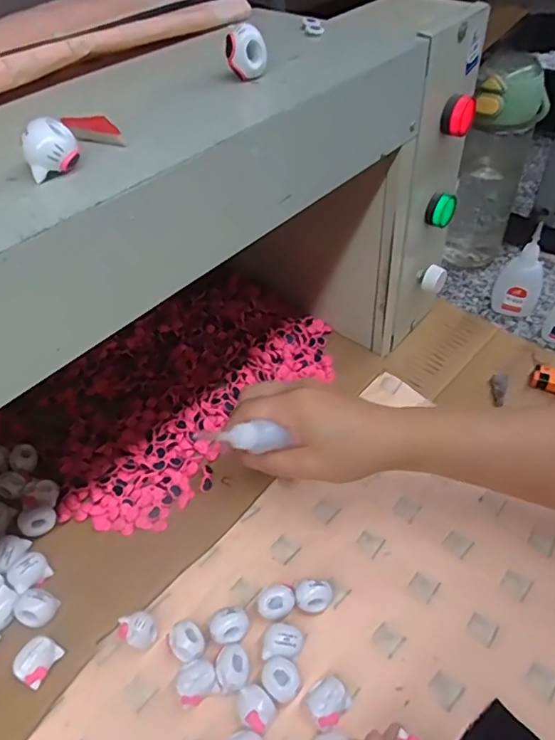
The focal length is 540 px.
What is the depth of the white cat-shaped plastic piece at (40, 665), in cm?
33.4
